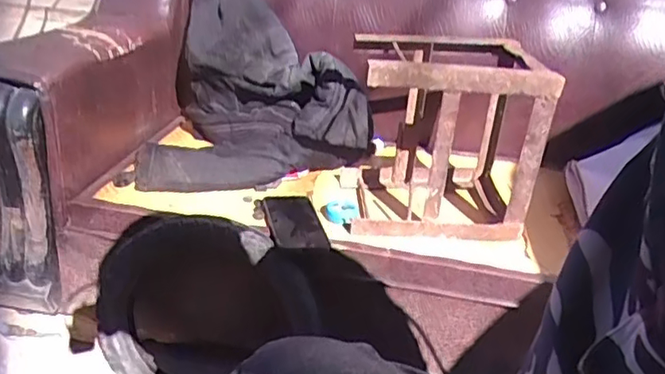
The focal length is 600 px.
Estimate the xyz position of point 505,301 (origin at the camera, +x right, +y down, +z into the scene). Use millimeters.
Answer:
(255, 168, 879)

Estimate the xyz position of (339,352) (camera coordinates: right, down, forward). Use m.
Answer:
(0.005, 0.127, 0.457)

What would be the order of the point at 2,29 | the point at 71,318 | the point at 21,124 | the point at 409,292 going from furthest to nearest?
the point at 2,29 → the point at 71,318 → the point at 409,292 → the point at 21,124

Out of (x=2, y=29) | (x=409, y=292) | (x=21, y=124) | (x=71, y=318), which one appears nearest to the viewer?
(x=21, y=124)

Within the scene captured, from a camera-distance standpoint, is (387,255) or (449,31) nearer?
(387,255)

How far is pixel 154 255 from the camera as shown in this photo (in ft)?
2.883

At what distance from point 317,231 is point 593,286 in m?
0.913

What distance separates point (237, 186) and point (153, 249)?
0.189 m

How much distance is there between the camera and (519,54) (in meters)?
0.934

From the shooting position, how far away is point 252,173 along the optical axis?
3.352ft

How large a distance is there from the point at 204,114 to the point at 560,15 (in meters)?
0.681

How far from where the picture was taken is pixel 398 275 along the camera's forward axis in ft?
2.940

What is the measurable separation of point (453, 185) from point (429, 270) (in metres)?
0.241

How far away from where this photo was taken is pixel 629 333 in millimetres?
266

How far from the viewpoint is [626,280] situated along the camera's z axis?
0.329 m

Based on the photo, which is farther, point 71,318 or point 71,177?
point 71,318

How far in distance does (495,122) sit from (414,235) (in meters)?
0.271

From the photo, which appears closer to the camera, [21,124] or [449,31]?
[21,124]

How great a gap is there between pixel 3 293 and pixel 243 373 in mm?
675

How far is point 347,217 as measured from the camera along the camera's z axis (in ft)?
3.076

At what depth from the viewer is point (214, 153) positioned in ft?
3.422

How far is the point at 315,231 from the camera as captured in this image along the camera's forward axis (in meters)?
1.235

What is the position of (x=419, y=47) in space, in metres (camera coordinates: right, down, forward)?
(0.139, -0.222, 0.951)
